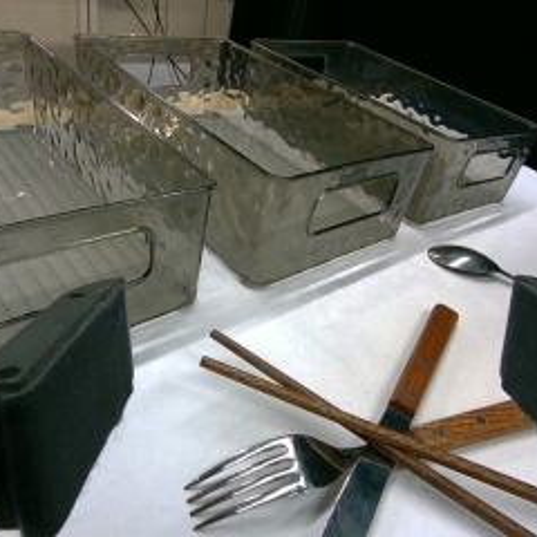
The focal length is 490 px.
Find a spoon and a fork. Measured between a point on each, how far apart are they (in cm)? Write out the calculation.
Spoon: at (462, 260), depth: about 37.1 cm
Fork: at (291, 464), depth: about 18.9 cm
Difference across the image: about 15.8 cm
Depth difference = 37.1 - 18.9 = 18.2 cm
Straight-line distance = sqrt(difference across the image^2 + depth difference^2) = sqrt(15.8^2 + 18.2^2) = 24.1 cm
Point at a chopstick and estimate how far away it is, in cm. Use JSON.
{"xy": [291, 392], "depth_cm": 22.0}
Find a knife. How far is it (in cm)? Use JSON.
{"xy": [361, 495], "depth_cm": 19.3}
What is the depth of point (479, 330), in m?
0.310
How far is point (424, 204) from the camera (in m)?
0.398
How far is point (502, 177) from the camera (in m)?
0.446
